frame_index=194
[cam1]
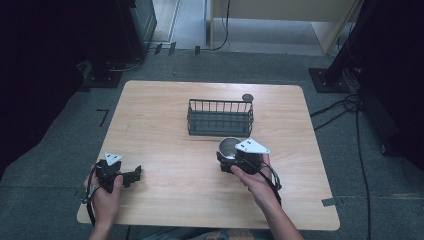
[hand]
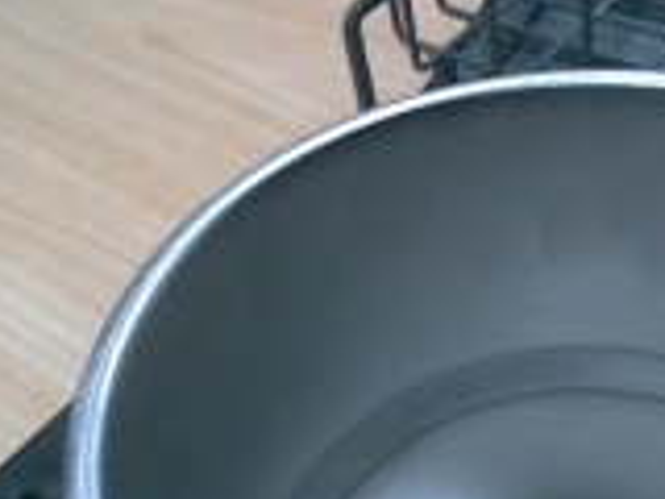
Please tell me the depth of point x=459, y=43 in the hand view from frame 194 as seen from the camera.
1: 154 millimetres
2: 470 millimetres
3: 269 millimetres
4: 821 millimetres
3: 269 millimetres
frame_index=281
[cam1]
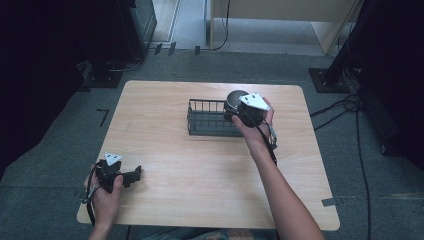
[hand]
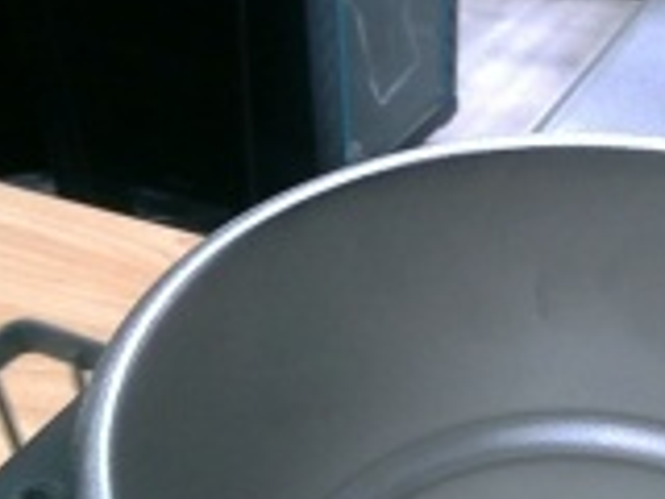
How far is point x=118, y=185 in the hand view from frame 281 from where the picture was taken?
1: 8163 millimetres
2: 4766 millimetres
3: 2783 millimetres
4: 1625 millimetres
4: 1625 millimetres
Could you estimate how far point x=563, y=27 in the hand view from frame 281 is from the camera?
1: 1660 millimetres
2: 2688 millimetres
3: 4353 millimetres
2: 2688 millimetres
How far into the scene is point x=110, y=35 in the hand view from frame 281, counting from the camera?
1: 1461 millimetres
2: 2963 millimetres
1: 1461 millimetres
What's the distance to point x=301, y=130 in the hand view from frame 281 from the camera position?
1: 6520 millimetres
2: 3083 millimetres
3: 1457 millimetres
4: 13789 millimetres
3: 1457 millimetres
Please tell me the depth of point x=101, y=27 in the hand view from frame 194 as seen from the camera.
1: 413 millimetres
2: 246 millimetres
1: 413 millimetres
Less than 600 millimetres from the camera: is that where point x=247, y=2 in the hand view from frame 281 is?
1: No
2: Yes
1: No
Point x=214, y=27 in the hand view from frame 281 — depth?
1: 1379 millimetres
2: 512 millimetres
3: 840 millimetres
1: 1379 millimetres
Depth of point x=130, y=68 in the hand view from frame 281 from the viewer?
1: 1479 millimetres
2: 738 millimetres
1: 1479 millimetres
